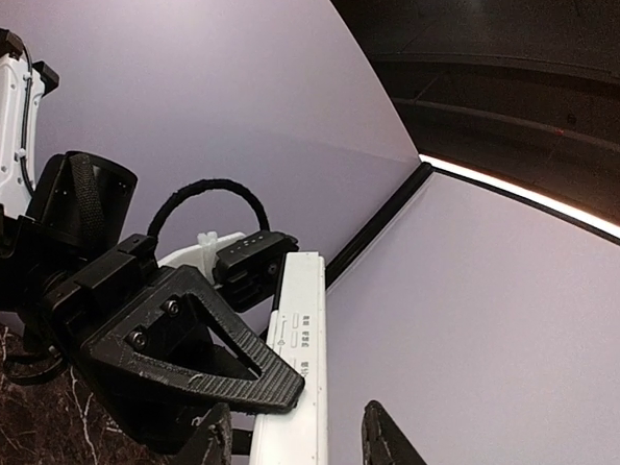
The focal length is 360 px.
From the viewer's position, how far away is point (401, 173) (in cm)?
92.4

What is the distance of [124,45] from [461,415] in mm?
859

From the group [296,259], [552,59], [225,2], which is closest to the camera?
[296,259]

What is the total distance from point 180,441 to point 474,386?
0.56m

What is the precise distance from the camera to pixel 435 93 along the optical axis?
2929 mm

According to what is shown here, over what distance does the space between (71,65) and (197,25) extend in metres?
0.23

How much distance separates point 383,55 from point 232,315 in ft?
12.01

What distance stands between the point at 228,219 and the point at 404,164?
0.49 meters

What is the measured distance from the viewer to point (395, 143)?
87.6 cm

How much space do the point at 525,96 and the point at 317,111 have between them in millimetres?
2276

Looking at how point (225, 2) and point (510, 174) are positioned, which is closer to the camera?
point (225, 2)

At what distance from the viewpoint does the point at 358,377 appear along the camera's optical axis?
26.82 inches

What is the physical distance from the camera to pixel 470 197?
810mm

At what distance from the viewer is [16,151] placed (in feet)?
0.72

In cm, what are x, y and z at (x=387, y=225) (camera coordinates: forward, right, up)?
(91.3, 20.0, 1.8)

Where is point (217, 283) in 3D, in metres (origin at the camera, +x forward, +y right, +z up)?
(0.199, -0.053, -0.029)

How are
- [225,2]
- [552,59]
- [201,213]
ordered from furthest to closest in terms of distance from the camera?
[552,59], [201,213], [225,2]

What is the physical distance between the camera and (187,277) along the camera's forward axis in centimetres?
14.6

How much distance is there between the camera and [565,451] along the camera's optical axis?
1.248 ft

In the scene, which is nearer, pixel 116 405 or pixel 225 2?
pixel 116 405

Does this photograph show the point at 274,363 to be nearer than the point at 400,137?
Yes

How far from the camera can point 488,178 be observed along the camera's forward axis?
236.5 centimetres

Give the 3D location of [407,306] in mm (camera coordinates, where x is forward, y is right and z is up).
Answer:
(730, 209, -155)
